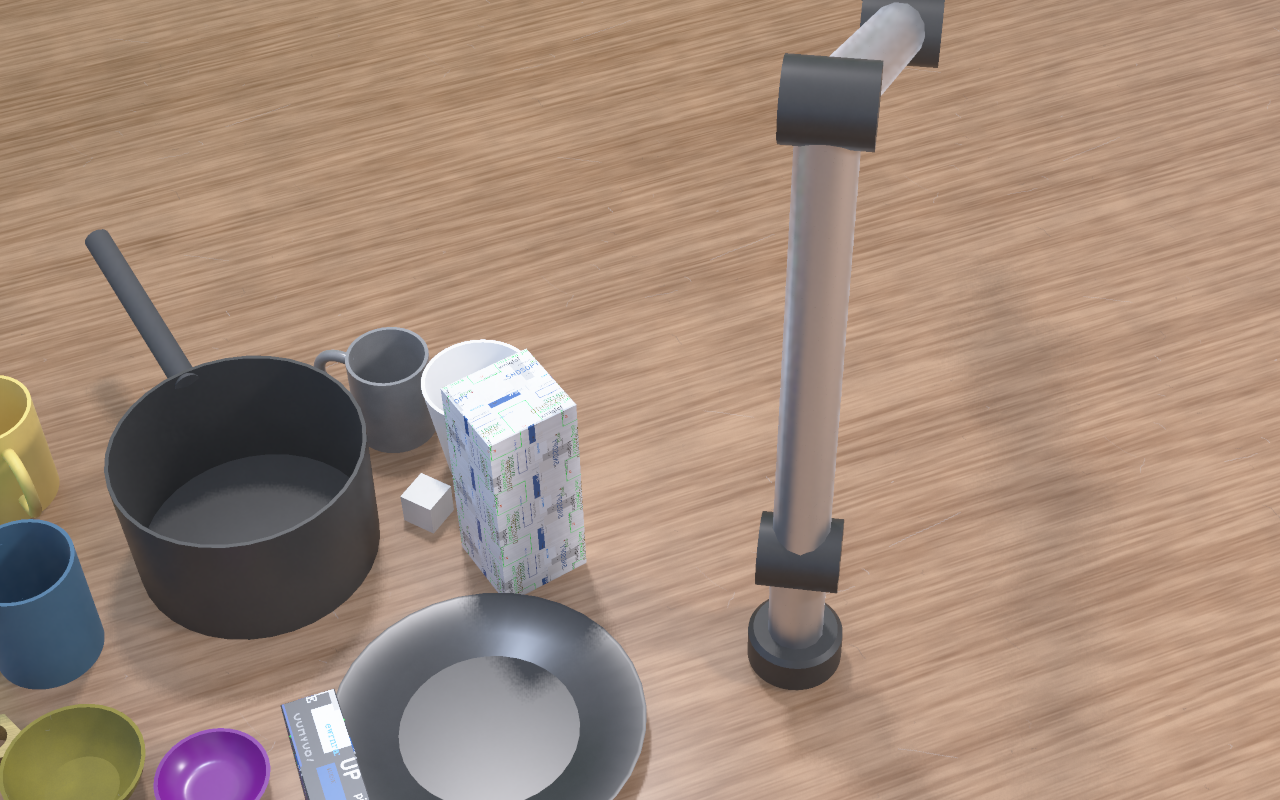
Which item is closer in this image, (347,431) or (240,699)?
(240,699)

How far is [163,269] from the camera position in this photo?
5.982ft

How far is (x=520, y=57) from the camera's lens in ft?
6.69

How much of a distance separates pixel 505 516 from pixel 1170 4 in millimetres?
1030

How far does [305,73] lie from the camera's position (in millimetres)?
2028

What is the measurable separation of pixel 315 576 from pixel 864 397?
0.50m

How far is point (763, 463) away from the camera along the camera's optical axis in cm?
164.0

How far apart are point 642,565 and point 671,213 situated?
0.43 metres

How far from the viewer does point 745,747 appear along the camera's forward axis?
144.6 cm

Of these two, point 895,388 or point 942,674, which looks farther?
point 895,388

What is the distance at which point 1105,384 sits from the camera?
1.70 metres

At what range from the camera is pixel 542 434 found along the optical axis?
1.44 meters

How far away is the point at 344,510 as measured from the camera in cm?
148.6

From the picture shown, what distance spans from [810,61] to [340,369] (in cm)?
69.4

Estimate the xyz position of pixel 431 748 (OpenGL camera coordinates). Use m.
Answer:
(-0.153, -0.256, -1.446)

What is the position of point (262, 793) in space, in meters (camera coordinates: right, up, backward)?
(-0.269, -0.281, -1.404)
